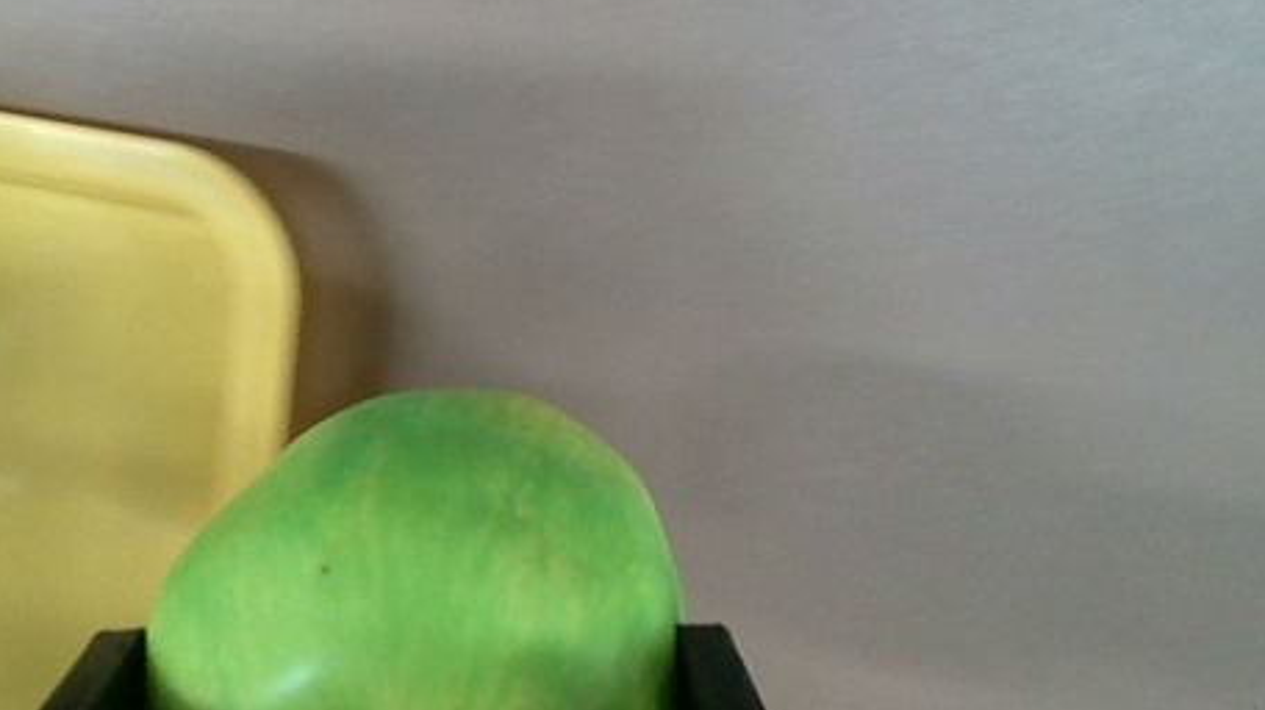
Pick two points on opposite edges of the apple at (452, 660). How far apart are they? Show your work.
True size: about 6.6 cm
Edges: (148, 660), (672, 660)
Apparent size = 672 - 148 = 524 px
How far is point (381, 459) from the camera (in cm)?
14.0
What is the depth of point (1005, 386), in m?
0.258
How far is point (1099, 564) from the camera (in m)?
0.262
